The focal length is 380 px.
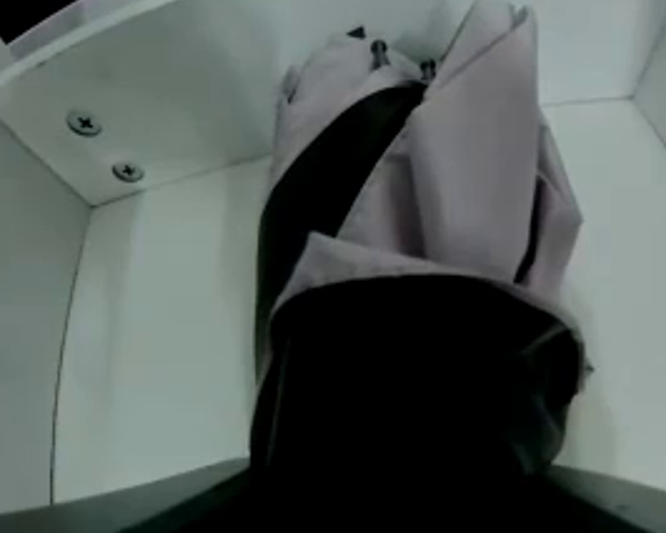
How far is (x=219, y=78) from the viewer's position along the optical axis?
0.125m

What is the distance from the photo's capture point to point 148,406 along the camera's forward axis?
12.8cm

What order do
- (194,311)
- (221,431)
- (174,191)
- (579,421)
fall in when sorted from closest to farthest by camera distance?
1. (579,421)
2. (221,431)
3. (194,311)
4. (174,191)

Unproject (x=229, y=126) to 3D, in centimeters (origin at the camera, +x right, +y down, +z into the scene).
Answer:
(-4.2, -5.5, 14.4)

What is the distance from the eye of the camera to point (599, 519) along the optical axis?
50 mm

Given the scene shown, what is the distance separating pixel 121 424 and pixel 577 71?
22.4 centimetres

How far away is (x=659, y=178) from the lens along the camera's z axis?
0.374ft

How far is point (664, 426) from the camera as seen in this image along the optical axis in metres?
0.084

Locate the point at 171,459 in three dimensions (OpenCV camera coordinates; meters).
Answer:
(-0.056, 0.065, 0.118)

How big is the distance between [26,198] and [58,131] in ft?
0.105

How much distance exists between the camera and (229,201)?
0.155 metres

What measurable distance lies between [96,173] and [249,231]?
0.080 m

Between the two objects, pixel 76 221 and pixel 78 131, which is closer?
pixel 78 131

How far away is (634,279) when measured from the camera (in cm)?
10.4

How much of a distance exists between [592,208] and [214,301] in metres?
0.143

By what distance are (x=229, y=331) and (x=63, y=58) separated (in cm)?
11.2

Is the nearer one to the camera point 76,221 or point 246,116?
point 246,116

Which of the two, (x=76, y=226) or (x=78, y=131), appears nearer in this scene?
(x=78, y=131)

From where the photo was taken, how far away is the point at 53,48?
108mm

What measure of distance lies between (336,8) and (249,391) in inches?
4.98

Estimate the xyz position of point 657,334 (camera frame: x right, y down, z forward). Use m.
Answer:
(0.103, 0.022, 0.095)

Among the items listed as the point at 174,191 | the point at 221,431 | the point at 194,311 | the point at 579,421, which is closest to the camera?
the point at 579,421

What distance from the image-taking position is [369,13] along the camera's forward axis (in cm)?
10.8
